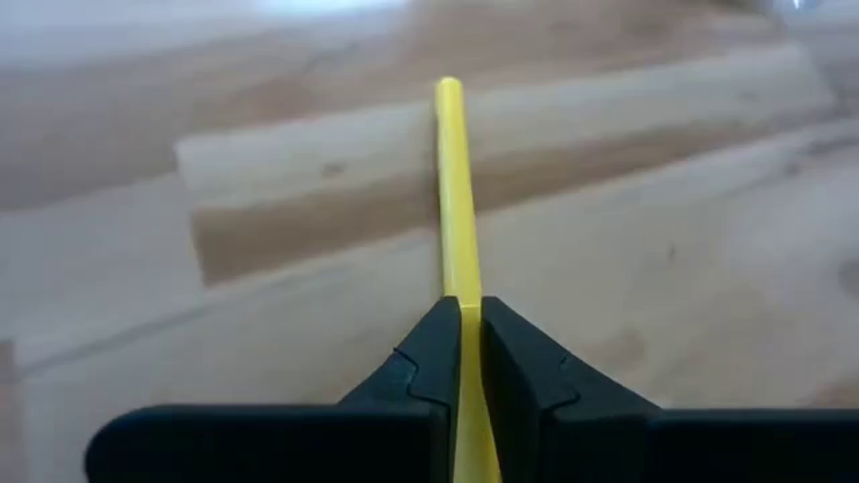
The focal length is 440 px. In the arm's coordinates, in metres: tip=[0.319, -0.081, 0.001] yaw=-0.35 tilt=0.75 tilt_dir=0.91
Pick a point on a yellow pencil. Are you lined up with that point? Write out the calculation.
Yellow pencil: pixel (454, 201)
Spot straight below the gripper: (468, 323)
Error right in the image ≈ -0.005 m
Error up in the image ≈ 0.032 m
Image right, in the arm's axes = (cos(yaw), sin(yaw)) = (cos(-0.35), sin(-0.35)) = (0.939, -0.343)
Image up, in the arm's axes = (-sin(yaw), cos(yaw)) = (0.343, 0.939)
Move = error right · image right + error up · image up = -0.005 · (0.939, -0.343) + 0.032 · (0.343, 0.939) = (0.006, 0.032) m
Goal = tip + move = (0.319, -0.081) + (0.006, 0.032) = (0.325, -0.049) m
Length of the move = √(0.006² + 0.032²) = 0.033 m
Lined up (within 0.02 m)? 0.033 ≥ 0.02, so no
